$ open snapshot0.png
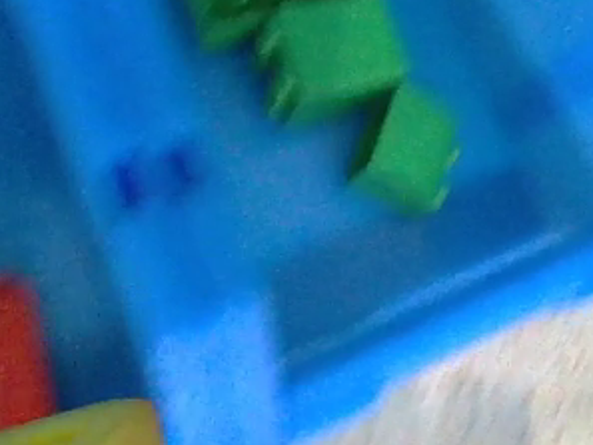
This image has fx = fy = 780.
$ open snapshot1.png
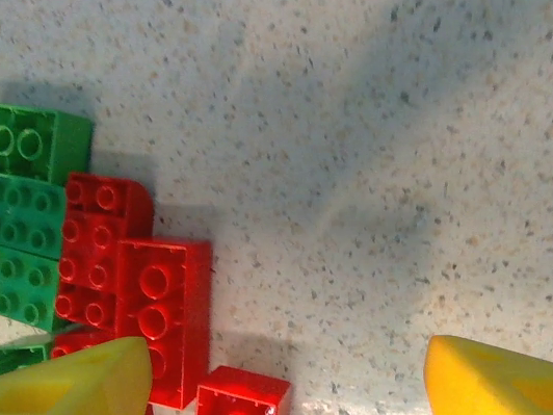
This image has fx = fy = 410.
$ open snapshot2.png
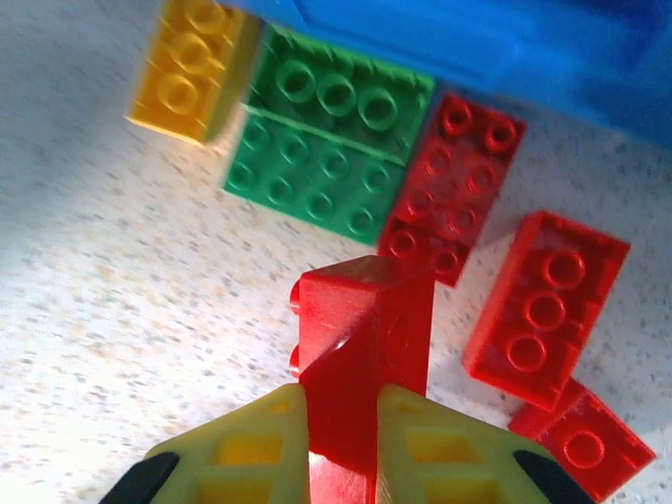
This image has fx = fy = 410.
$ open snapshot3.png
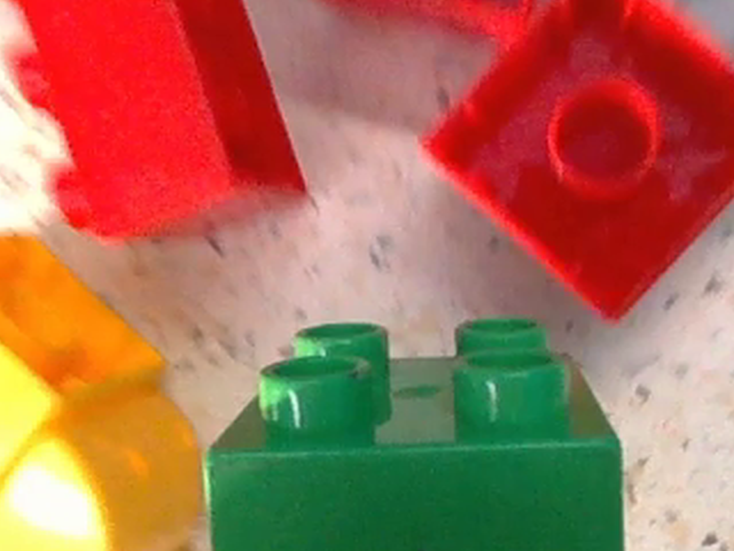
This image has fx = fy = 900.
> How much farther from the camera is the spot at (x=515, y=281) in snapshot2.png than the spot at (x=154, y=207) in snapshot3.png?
37 mm
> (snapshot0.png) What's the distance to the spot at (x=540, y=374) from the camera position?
280 mm
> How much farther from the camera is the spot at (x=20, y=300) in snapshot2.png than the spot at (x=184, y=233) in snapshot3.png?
61 mm
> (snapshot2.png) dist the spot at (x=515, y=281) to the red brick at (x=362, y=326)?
82 mm
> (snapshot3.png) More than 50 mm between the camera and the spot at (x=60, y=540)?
yes
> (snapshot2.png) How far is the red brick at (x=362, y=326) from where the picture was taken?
85 mm
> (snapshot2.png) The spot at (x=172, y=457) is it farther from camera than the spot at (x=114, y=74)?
no
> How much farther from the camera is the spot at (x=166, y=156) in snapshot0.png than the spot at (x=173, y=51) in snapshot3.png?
48 mm
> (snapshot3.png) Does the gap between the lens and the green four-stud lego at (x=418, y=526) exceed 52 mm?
yes
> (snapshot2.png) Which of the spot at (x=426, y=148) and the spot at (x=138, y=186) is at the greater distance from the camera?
the spot at (x=138, y=186)
